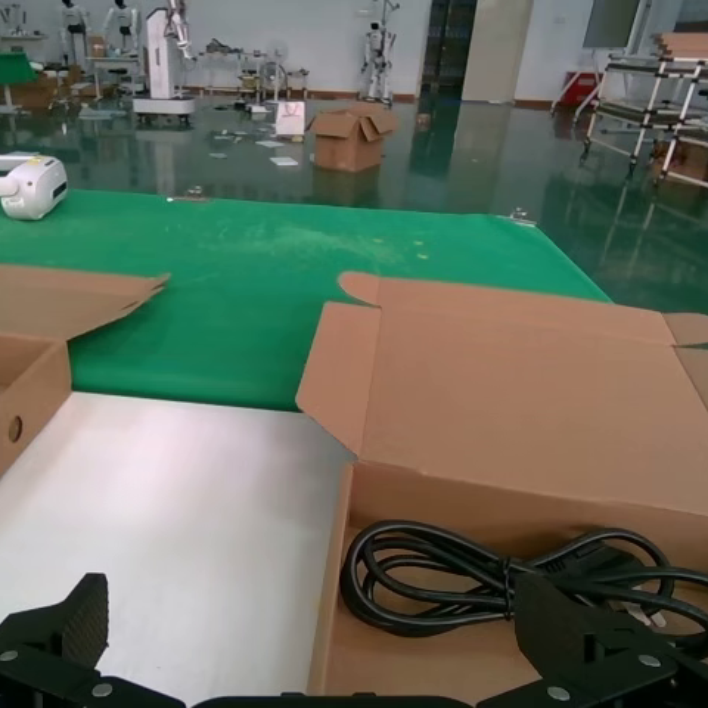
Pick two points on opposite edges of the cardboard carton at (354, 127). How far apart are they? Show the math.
True size ≈ 38.2 cm
Edge pixels: (352, 105), (358, 170)
Apparent size = √((358 - 352)² + (170 - 105)²) = 65 px
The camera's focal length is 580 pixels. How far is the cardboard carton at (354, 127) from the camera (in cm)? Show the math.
Distance = focal length × true size / apparent size = 580 × 38.2 / 65 = 340.9 cm
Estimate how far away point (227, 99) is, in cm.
576.2
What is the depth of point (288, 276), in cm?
69.6
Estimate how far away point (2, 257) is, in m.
0.719
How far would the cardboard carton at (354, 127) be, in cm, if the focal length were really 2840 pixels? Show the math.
Distance = focal length × true size / apparent size = 2840 × 38.2 / 65 = 1669.0 cm
